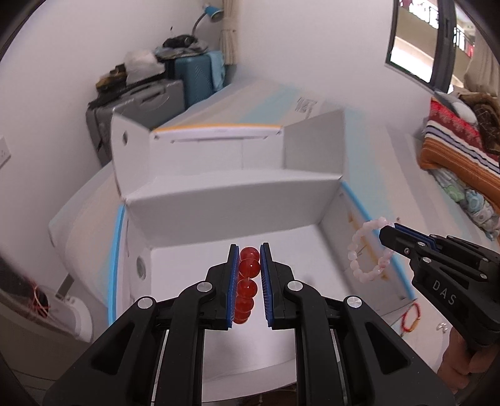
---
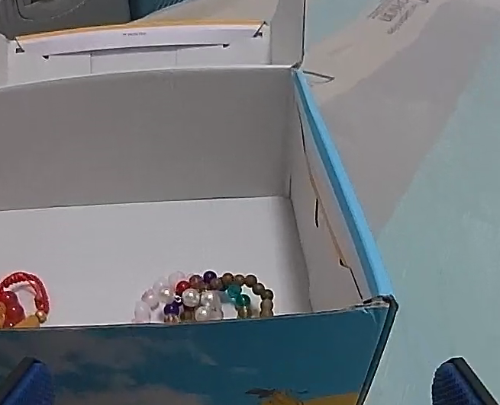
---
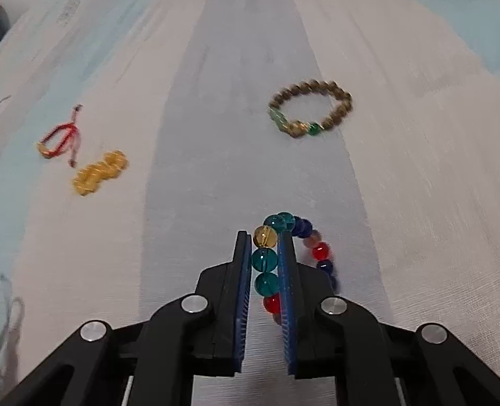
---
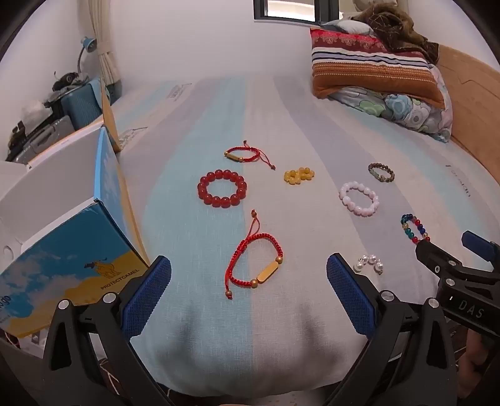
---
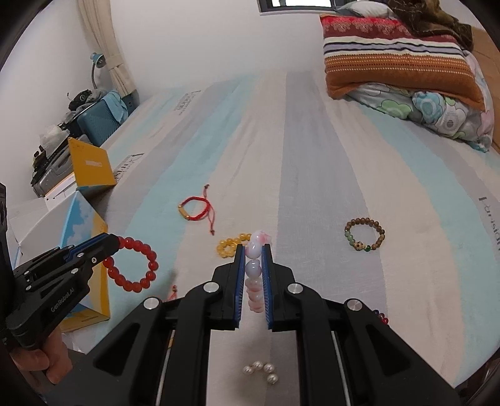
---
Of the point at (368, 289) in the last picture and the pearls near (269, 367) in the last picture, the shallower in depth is the pearls near (269, 367) in the last picture.
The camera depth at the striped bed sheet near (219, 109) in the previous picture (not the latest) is 61.1 centimetres.
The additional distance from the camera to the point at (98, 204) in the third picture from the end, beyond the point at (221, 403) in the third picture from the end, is 10.3 centimetres.
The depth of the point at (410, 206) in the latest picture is 26.0 centimetres.
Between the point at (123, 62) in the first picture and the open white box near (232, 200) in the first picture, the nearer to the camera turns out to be the open white box near (232, 200) in the first picture.
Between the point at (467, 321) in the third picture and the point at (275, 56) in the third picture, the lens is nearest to the point at (467, 321) in the third picture.
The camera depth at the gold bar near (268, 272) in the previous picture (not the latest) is 18.9 centimetres.
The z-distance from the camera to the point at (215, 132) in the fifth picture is 57.0 centimetres.
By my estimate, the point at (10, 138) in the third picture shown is 40.2 centimetres from the camera.
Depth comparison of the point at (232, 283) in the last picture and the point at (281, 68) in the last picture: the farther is the point at (281, 68) in the last picture.
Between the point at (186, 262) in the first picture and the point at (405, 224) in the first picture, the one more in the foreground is the point at (186, 262) in the first picture.
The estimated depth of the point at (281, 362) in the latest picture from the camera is 15.9 centimetres.
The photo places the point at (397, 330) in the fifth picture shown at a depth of 14.6 centimetres.
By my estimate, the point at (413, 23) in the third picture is 27.0 centimetres from the camera.
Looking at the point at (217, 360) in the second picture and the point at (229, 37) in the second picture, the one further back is the point at (229, 37) in the second picture.
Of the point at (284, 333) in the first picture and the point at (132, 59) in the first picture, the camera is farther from the point at (132, 59) in the first picture.
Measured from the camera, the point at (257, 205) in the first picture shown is 29.1 centimetres away.
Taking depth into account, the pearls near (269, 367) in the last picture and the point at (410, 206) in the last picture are 33.1 centimetres apart.
